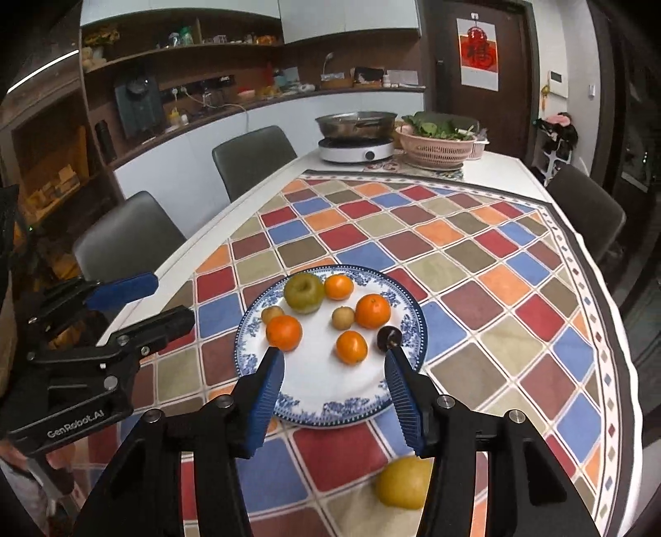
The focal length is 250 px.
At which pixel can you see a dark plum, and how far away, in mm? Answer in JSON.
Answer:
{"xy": [388, 338], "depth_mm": 244}

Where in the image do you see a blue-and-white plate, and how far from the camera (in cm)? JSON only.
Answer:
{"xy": [331, 401], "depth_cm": 22.2}

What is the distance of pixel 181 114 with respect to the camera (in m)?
1.05

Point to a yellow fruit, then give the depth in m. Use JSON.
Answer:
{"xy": [403, 488], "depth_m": 0.130}

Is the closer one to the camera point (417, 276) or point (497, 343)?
point (497, 343)

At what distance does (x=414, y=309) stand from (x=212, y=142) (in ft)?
3.90

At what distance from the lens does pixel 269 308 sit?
291 mm

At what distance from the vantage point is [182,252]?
46.7 cm

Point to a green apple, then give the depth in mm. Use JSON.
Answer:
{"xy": [304, 293], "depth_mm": 284}

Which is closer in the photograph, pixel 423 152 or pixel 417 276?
pixel 417 276

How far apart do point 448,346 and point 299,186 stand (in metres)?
0.53

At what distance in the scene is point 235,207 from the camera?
588 mm

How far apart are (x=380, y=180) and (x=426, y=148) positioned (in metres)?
0.16

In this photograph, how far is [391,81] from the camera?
1463 mm

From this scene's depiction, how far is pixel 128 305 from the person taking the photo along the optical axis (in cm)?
36.9

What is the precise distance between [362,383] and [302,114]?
1.89m

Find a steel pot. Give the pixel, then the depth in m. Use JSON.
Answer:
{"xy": [355, 133], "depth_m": 0.637}

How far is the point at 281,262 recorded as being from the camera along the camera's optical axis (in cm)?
39.7

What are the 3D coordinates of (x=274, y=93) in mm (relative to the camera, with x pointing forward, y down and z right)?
(1534, -1491, -462)

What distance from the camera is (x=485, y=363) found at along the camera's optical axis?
0.758 feet

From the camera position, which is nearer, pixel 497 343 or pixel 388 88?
pixel 497 343

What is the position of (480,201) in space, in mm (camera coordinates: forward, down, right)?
(488, -189, 332)
